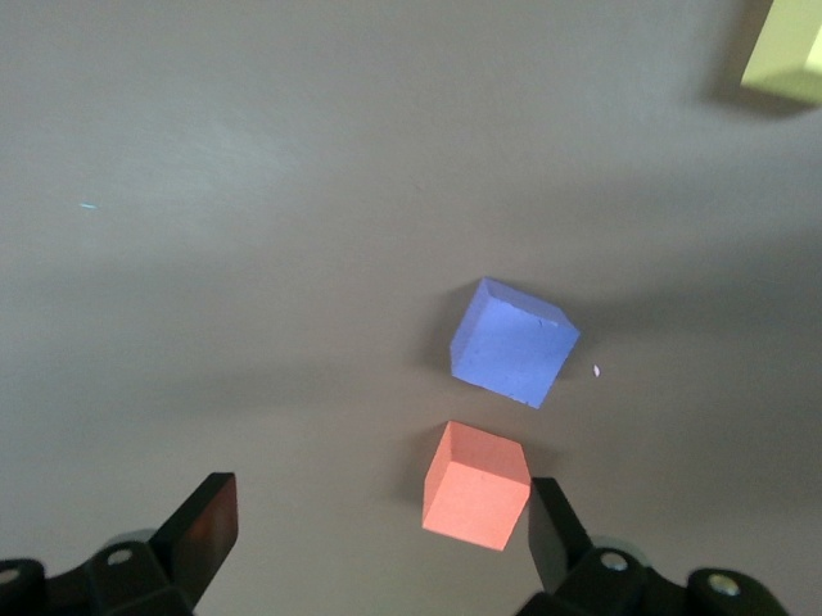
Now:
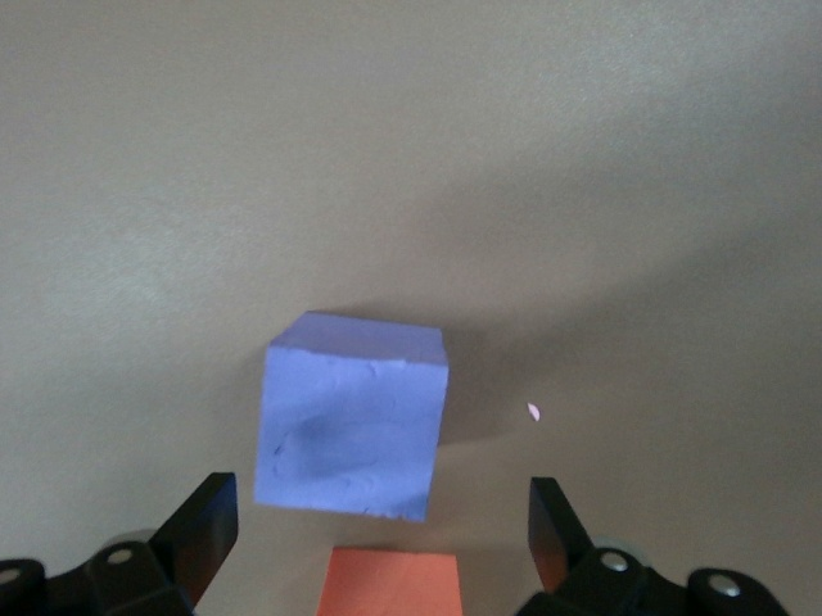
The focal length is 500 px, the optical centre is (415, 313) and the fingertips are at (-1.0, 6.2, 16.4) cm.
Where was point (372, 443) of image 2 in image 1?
[526, 361]
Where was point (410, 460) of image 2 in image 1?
[542, 374]
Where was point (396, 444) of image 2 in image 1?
[538, 364]
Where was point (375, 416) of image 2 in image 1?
[533, 347]
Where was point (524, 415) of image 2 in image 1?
[590, 371]
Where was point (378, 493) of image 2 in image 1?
[519, 388]
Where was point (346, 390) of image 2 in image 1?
[523, 330]
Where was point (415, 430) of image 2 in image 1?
[551, 360]
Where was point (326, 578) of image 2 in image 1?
[444, 435]
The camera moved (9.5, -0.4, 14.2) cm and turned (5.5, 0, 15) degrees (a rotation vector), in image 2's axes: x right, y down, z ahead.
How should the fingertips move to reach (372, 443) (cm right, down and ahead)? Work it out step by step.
Same point in image 1: (526, 361)
Lens distortion: small
Without the rotation = (526, 361) rotated by (-5.5, 0, -15) degrees = (542, 379)
Parallax in x = 542 − 372 = 170 px
Pixels from centre = 542 − 415 = 127 px
Depth = (focal length × move right − pixels from centre × move ahead) / parallax = (500 × 9.5 − 127 × 14.2) / 170 = (4750 − 1803.4) / 170 = 2946.6 / 170 = 17.3 cm
Right of the camera = (x − centre x) × depth / focal length = (372 − 415) × 17.3 / 500 = -1.5 cm
Down from the camera = (y − centre y) × depth / focal length = (443 − 313) × 17.3 / 500 = 4.5 cm
Offset = (right, down, depth) − fingertips = (-1.5, 4.5, 17.3) − (-1.0, 6.2, 16.4) = (-0.5, -1.7, 0.9) cm
Between the fingers? maybe
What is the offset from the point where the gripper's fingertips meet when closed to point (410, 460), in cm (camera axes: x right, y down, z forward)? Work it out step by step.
Same point in image 1: (542, 374)
Lens distortion: small
Without the rotation = (542, 374) rotated by (-5.5, 0, -15) degrees = (562, 387)
Parallax in x = 562 − 410 = 152 px
Pixels from centre = 562 − 415 = 147 px
Depth = (focal length × move right − pixels from centre × move ahead) / parallax = (500 × 9.5 − 147 × 14.2) / 152 = (4750 − 2087.4) / 152 = 2662.6 / 152 = 17.5 cm
Right of the camera = (x − centre x) × depth / focal length = (410 − 415) × 17.5 / 500 = -0.2 cm
Down from the camera = (y − centre y) × depth / focal length = (460 − 313) × 17.5 / 500 = 5.1 cm
Offset = (right, down, depth) − fingertips = (-0.2, 5.1, 17.5) − (-1.0, 6.2, 16.4) = (0.8, -1.1, 1.1) cm
Between the fingers? maybe
